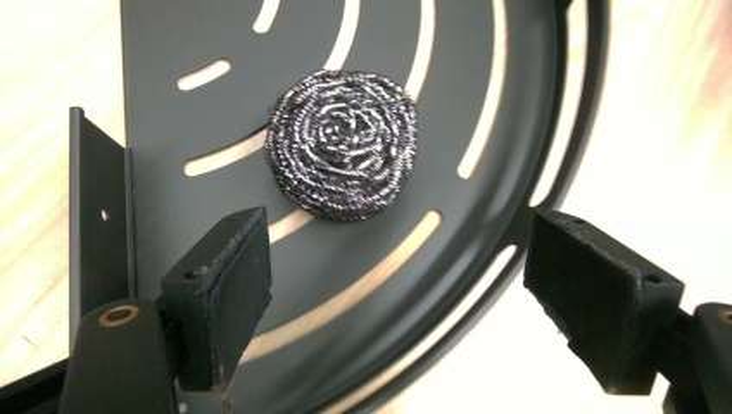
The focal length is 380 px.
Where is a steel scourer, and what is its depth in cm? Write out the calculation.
Location: (342, 145)
Edge pixels: (265, 146), (416, 146)
Apparent size = 416 - 265 = 151 px
Real size: about 5.6 cm
Depth = focal length * real size / apparent size = 380 * 5.6 / 151 = 14.1 cm
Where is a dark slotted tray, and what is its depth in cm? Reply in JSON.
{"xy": [508, 78], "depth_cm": 19.4}
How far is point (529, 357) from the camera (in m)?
0.165
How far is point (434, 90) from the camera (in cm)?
18.7
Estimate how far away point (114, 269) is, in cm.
13.8
